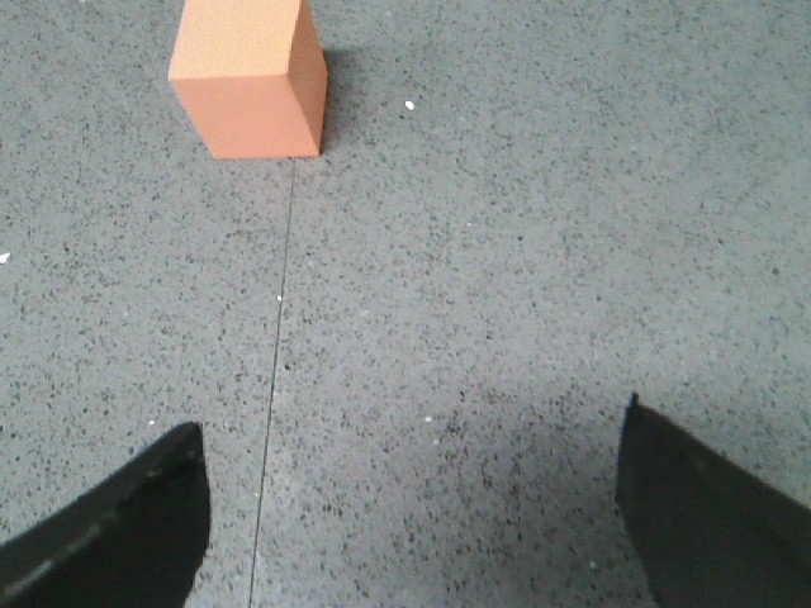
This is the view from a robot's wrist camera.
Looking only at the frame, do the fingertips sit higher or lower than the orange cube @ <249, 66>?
Lower

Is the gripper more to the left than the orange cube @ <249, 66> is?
No

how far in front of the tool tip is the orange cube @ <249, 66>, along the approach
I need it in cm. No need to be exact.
Approximately 22 centimetres

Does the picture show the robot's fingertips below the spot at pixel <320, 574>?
No

